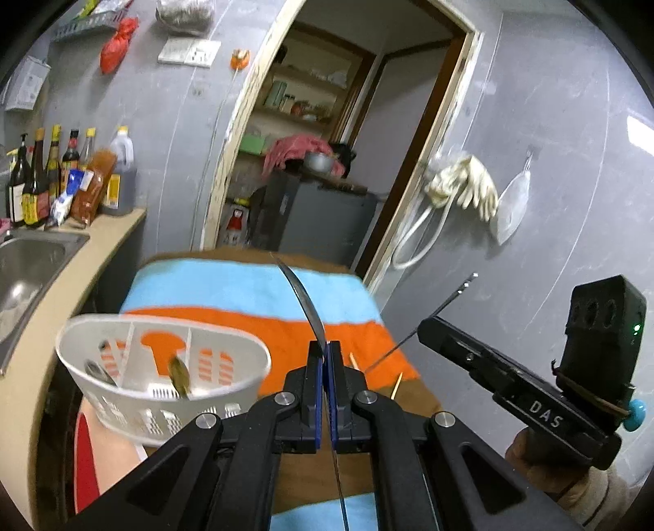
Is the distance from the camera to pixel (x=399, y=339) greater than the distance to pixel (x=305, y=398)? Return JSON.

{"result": true}

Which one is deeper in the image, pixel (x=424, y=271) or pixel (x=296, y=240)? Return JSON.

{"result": "pixel (x=296, y=240)"}

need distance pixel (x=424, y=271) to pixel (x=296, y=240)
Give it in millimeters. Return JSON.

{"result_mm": 652}

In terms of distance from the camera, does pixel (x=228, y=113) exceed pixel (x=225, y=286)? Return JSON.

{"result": true}

